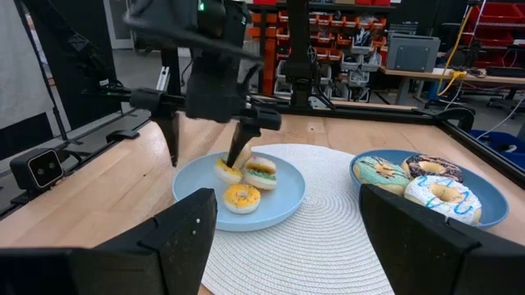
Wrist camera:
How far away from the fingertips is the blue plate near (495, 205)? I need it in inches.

14.6 inches

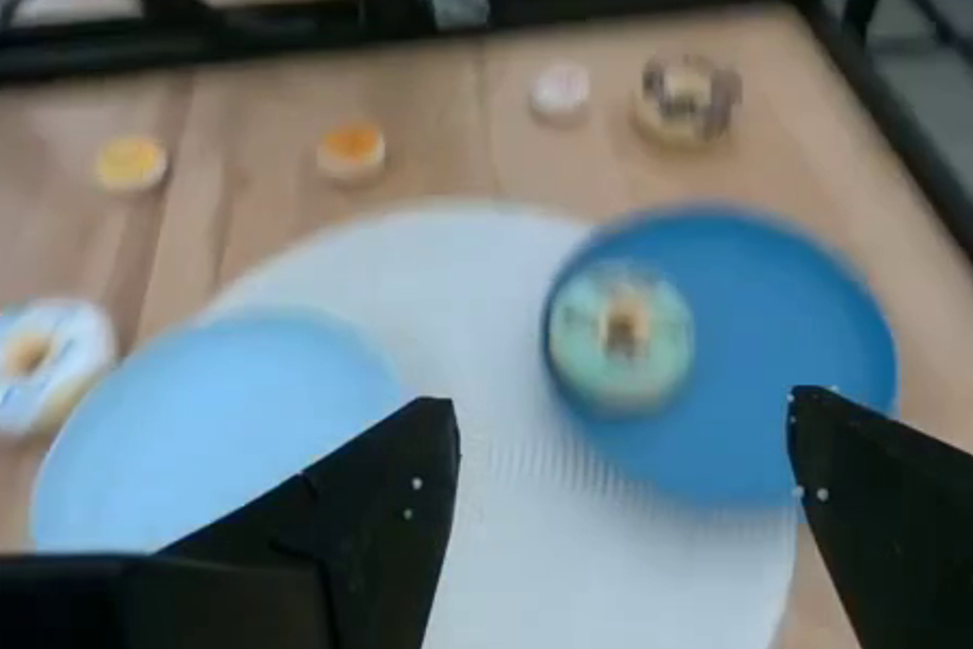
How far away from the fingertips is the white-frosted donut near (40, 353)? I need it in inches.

16.7 inches

